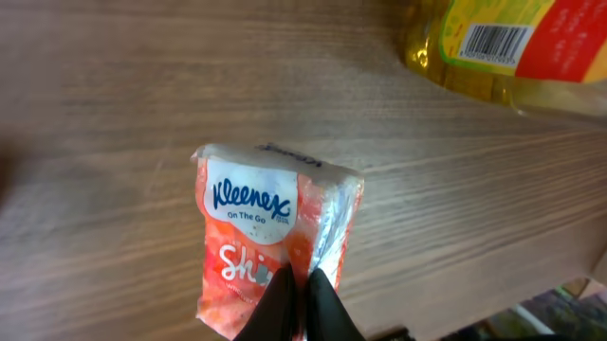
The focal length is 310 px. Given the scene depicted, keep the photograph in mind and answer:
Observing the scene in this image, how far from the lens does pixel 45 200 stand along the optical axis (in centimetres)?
15.5

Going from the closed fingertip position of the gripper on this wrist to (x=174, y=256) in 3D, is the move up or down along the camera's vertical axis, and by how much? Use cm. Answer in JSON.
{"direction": "down", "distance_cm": 2.1}

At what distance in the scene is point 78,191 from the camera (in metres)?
0.16

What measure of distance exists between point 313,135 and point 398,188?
0.09m

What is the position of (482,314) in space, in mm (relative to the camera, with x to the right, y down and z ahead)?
(251, 200, 420)

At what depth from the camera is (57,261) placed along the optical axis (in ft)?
0.56

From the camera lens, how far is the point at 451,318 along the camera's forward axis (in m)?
0.39

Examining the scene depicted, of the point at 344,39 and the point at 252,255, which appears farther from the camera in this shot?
the point at 344,39

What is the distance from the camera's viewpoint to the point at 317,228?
88 millimetres

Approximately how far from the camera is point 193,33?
14.6 cm

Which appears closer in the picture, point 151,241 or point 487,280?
point 151,241

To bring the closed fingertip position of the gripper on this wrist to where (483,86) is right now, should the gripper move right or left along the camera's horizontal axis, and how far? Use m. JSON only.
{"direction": "right", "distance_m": 0.093}

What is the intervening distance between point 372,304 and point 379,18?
259 millimetres

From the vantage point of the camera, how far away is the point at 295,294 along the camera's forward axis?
3.35 inches

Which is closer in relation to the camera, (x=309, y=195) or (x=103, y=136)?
(x=309, y=195)

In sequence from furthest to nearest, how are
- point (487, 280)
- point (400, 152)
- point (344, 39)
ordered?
1. point (487, 280)
2. point (400, 152)
3. point (344, 39)

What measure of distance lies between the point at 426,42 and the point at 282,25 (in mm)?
85

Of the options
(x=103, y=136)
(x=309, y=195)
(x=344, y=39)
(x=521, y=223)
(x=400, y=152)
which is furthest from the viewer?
(x=521, y=223)

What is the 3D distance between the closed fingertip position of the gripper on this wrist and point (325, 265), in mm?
10

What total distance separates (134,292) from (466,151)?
0.889 ft

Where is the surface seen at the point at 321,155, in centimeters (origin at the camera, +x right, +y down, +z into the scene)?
(1.4, -1.0, 20.5)

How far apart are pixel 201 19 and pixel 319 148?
100 millimetres

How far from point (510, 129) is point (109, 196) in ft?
1.01

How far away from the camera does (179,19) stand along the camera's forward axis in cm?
14.2

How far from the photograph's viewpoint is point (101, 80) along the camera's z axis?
141 millimetres

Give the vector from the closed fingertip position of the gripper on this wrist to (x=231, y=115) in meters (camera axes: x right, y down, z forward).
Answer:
(-0.038, -0.065, 0.076)

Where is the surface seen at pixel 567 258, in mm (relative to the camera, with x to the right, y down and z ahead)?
(387, 127, 440)
